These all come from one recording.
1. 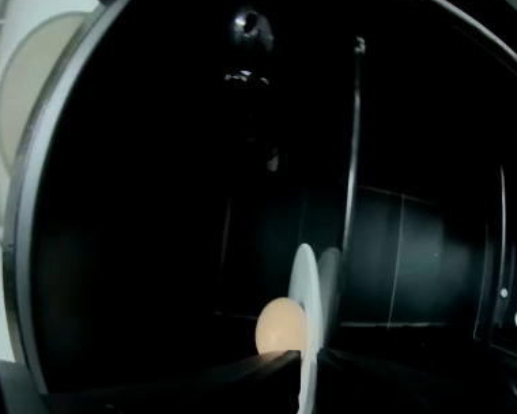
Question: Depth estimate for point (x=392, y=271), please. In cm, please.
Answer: ~32.8cm

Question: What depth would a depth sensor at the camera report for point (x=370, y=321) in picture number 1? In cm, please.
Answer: ~31.7cm

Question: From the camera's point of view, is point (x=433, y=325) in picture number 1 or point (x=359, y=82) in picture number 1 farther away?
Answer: point (x=433, y=325) in picture number 1

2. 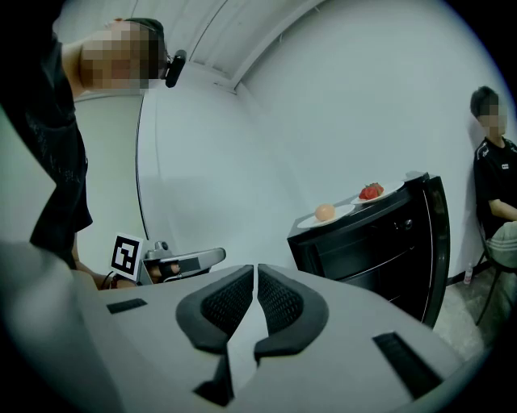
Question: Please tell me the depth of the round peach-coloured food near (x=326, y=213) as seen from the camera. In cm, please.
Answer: ~27.3cm

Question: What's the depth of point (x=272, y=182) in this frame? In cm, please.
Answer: ~98.6cm

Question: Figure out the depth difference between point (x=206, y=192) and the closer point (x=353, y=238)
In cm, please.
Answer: ~14.7cm

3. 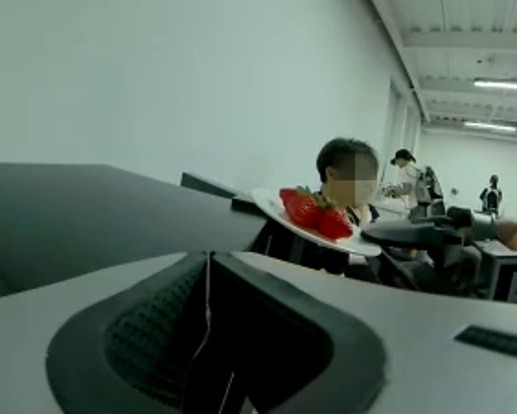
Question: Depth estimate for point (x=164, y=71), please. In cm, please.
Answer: ~82.0cm

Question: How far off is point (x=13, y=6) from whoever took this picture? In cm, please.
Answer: ~39.0cm

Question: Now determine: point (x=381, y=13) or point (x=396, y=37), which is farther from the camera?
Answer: point (x=396, y=37)

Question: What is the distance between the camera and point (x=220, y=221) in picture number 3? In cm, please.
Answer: ~34.0cm

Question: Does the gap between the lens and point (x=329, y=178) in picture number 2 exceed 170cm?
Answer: no

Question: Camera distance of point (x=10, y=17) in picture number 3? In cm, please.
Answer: ~39.6cm

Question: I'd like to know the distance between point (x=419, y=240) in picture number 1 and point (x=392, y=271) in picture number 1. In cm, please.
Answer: ~9.0cm

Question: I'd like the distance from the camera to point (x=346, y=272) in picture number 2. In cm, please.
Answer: ~48.4cm

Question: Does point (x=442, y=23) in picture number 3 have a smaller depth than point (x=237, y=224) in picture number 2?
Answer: no

